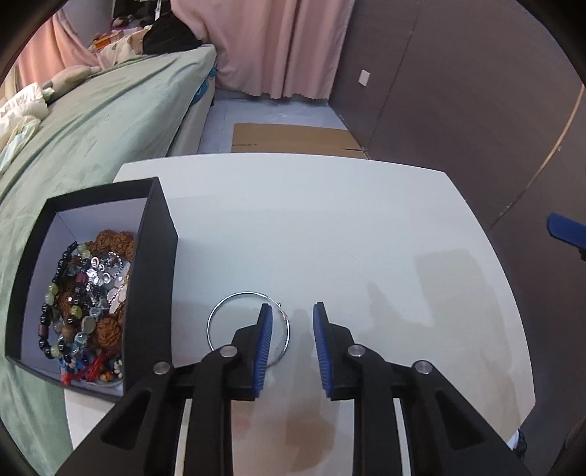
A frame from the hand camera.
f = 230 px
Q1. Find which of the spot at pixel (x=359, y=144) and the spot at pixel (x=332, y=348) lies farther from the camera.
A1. The spot at pixel (x=359, y=144) is the more distant one.

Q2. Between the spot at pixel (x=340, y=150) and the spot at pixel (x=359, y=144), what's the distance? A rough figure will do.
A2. Estimated: 7 inches.

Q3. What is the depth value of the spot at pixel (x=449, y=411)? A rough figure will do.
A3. Roughly 2 inches from the viewpoint.

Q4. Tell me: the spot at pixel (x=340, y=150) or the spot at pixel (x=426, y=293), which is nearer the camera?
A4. It looks like the spot at pixel (x=426, y=293) is nearer.

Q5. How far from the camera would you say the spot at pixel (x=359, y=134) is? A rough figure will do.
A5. Roughly 44 inches.

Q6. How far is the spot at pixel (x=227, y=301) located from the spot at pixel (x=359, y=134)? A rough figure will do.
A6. ~50 inches

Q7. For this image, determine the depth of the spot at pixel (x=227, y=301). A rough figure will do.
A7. It's 5 inches away.

